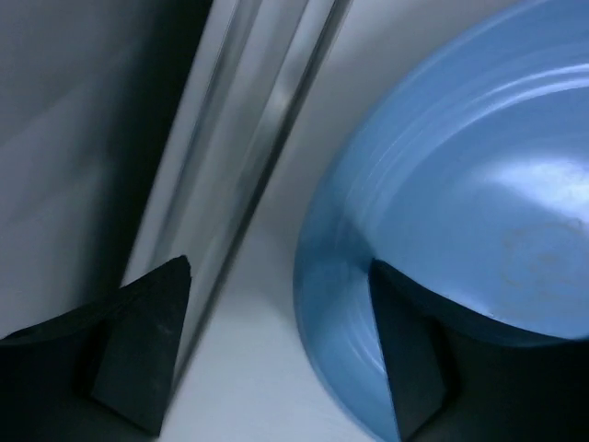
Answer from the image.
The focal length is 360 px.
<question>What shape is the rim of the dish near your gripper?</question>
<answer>Curved, like part of a circle</answer>
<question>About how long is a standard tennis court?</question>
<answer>A standard tennis court is about 23.8 metres long.</answer>
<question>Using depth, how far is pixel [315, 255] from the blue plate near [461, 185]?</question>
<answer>6.2 centimetres</answer>
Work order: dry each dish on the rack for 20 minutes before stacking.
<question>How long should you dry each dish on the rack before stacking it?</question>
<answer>Each dish should dry for 20 minutes.</answer>
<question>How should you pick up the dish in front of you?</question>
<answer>Grip its rim gently and keep it level</answer>
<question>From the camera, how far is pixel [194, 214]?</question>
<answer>14.9 centimetres</answer>
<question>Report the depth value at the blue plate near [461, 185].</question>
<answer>13.5 centimetres</answer>
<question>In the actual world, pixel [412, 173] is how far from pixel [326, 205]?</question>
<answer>3.4 centimetres</answer>
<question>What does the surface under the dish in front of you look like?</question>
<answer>Smooth, pale and plain</answer>
